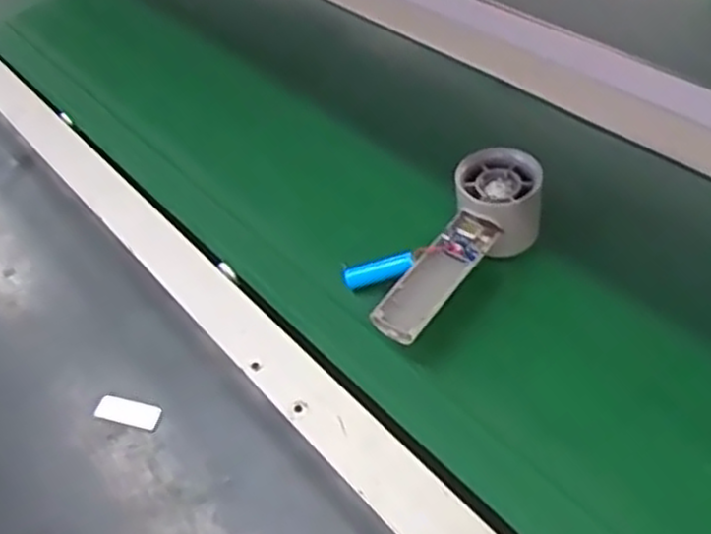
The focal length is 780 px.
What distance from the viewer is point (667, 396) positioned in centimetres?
49.9

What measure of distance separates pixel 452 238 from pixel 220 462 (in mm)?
207

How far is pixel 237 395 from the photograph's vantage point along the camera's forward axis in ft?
1.647

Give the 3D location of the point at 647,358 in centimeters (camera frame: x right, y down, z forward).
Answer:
(18.7, 5.8, 51.7)

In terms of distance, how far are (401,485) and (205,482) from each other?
117mm

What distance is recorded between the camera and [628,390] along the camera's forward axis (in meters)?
0.500

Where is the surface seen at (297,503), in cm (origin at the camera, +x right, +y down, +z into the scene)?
(-3.3, 13.3, 44.7)

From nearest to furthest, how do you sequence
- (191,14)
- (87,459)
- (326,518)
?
1. (326,518)
2. (87,459)
3. (191,14)

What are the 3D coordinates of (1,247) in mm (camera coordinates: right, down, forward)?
(-284, -16, 609)

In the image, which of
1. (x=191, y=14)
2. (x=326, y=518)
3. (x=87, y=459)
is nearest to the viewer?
(x=326, y=518)

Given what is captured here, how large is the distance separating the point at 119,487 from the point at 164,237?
19.6cm

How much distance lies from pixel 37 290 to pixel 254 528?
0.883 ft

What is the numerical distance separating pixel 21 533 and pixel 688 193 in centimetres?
53.2

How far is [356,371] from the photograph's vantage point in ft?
1.708

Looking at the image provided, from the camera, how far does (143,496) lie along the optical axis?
46.7cm

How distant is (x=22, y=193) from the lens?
2.122 feet

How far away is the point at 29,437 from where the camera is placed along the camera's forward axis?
505 mm

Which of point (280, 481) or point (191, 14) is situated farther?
point (191, 14)

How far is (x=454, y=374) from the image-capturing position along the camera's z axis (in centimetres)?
51.1

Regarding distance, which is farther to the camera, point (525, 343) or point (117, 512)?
point (525, 343)

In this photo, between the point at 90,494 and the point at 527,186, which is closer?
the point at 90,494

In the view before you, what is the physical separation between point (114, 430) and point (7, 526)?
81 millimetres

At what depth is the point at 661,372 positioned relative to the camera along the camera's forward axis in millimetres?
509
